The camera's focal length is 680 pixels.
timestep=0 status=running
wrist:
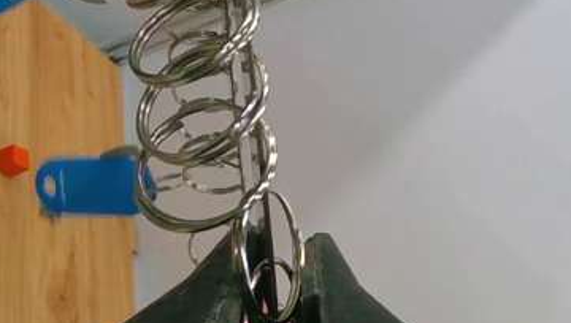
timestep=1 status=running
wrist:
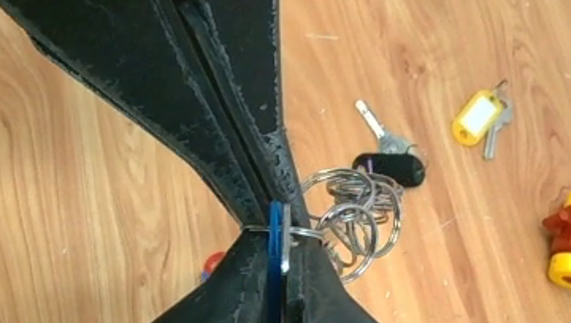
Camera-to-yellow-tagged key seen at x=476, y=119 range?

45.2 cm

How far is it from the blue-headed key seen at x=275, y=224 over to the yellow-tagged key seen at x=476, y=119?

34.1 cm

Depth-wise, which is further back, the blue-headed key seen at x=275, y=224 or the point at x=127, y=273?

the point at x=127, y=273

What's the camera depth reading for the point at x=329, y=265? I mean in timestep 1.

11.9 cm

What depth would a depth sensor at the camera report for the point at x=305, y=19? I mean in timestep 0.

104.3 cm

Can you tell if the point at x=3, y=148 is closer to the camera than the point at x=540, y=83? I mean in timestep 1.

yes

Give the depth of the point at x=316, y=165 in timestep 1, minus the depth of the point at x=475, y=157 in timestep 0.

-45.2 cm

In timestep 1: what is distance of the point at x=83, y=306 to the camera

33.4 cm

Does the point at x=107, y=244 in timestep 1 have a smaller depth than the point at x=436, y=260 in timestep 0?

yes

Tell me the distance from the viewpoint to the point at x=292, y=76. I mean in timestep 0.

101.0 cm

